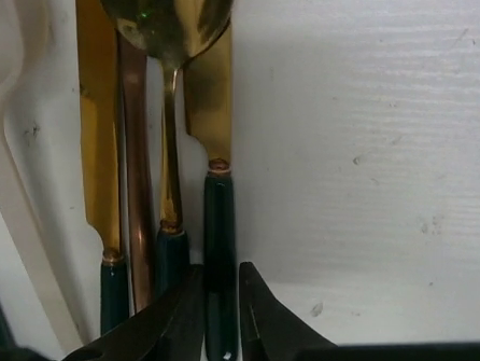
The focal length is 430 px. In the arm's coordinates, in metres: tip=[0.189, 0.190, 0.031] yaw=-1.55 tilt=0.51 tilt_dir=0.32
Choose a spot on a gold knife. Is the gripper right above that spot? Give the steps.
Gold knife: pixel (209, 72)
Spot straight below the gripper: (223, 266)
Gap right in the picture ≈ -0.003 m
Gap up in the picture ≈ 0.065 m
Picture right, in the arm's axes = (cos(yaw), sin(yaw)) = (cos(-1.55), sin(-1.55)) = (0.021, -1.000)
Picture up, in the arm's axes = (-sin(yaw), cos(yaw)) = (1.000, 0.021)
Move = gap right * picture right + gap up * picture up = -0.003 * (0.021, -1.000) + 0.065 * (1.000, 0.021) = (0.065, 0.004) m
New position = tip + move = (0.189, 0.190) + (0.065, 0.004) = (0.254, 0.194) m
Distance to move = sqrt(0.065^2 + 0.004^2) = 0.065 m
Lined up (within 0.02 m)? 0.065 >= 0.02, so no
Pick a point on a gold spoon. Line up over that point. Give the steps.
Gold spoon: pixel (168, 2)
Spot straight below the gripper: (223, 266)
Gap right in the picture ≈ -0.012 m
Gap up in the picture ≈ 0.084 m
Picture right, in the arm's axes = (cos(yaw), sin(yaw)) = (cos(-1.55), sin(-1.55)) = (0.021, -1.000)
Picture up, in the arm's axes = (-sin(yaw), cos(yaw)) = (1.000, 0.021)
Move = gap right * picture right + gap up * picture up = -0.012 * (0.021, -1.000) + 0.084 * (1.000, 0.021) = (0.084, 0.014) m
New position = tip + move = (0.189, 0.190) + (0.084, 0.014) = (0.273, 0.204) m
Distance to move = sqrt(0.084^2 + 0.014^2) = 0.085 m
Lined up before moving (within 0.02 m)? 0.085 >= 0.02, so no
